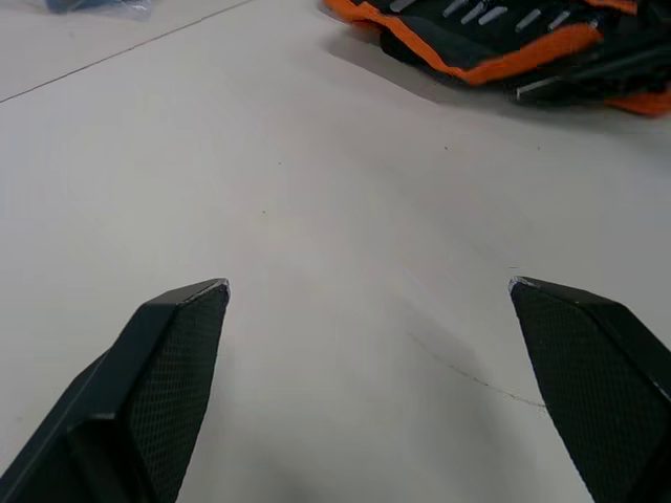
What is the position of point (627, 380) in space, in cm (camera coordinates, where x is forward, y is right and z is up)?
(6.1, 4.4, -1.9)

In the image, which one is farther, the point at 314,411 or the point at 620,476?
the point at 314,411

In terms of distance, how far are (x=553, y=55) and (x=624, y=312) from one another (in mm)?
163

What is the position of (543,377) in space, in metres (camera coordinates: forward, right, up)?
(0.087, 0.044, -0.027)

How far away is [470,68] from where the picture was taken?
0.203 m

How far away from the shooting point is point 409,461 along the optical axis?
109 millimetres

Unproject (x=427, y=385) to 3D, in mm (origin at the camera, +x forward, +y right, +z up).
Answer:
(125, 28, -41)

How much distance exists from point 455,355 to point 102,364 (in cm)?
10.1

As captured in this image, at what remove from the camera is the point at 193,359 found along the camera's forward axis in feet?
0.254

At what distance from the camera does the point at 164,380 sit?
0.065 metres

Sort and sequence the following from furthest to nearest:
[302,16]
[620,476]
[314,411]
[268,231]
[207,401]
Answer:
[302,16] → [268,231] → [314,411] → [207,401] → [620,476]

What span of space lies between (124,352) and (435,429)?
8.7 centimetres

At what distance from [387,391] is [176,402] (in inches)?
2.81

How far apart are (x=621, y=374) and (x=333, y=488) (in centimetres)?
7.3

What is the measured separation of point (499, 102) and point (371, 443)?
0.592 ft

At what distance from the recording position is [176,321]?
0.070 meters

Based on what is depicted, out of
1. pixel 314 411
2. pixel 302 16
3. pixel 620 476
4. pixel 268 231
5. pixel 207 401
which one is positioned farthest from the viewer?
pixel 302 16

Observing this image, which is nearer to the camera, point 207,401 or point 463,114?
point 207,401

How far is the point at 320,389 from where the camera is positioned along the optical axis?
0.125m

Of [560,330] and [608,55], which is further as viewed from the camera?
[608,55]

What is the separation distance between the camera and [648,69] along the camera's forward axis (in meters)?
0.188

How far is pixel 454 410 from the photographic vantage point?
11.8cm

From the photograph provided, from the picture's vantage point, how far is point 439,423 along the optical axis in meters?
0.116
